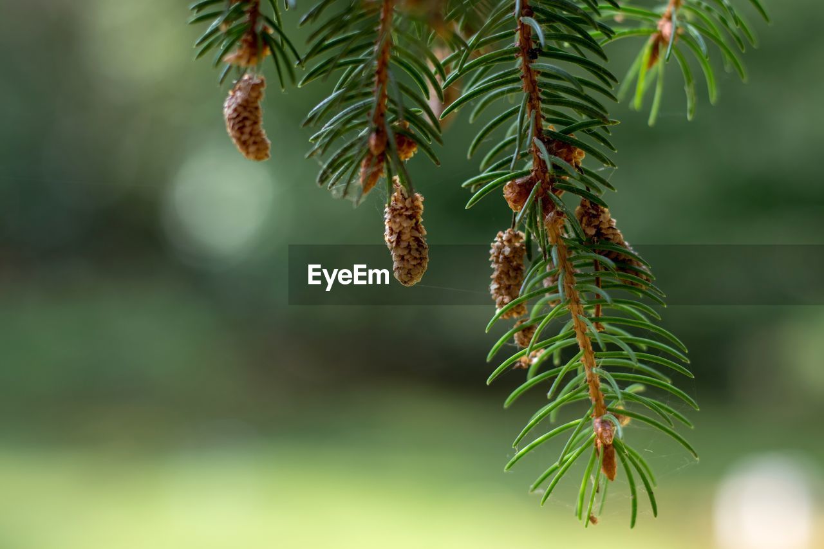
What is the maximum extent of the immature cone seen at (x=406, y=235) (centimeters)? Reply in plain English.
Looks like 2.5 cm.
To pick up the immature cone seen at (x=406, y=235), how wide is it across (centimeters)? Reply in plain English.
Best guess: 1.0 cm.
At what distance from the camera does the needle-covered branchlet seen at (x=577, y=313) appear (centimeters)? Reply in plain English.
That's 23.8 cm.
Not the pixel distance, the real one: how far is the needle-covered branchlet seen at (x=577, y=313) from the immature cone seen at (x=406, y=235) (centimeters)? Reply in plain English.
4.3 cm or so.
